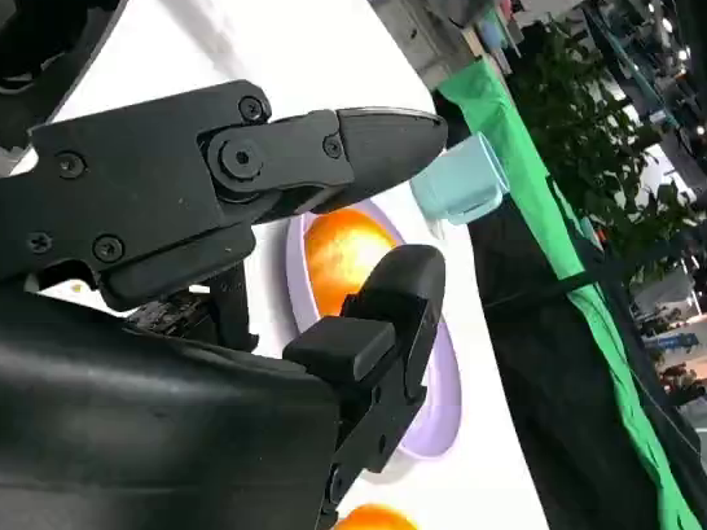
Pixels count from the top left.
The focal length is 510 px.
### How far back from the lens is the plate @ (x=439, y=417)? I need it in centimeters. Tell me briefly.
From the lens, the plate @ (x=439, y=417) is about 35.8 cm away.

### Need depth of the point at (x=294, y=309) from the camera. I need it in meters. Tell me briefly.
Seen from the camera, the point at (x=294, y=309) lies at a depth of 0.270 m.

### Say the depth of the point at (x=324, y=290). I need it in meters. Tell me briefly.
The point at (x=324, y=290) has a depth from the camera of 0.301 m.

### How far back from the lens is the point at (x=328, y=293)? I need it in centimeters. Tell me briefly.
The z-distance from the camera to the point at (x=328, y=293) is 30.2 cm.

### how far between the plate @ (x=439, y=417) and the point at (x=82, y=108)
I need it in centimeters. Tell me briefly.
The distance of the plate @ (x=439, y=417) from the point at (x=82, y=108) is about 28.8 cm.

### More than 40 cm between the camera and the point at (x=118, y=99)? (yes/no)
no

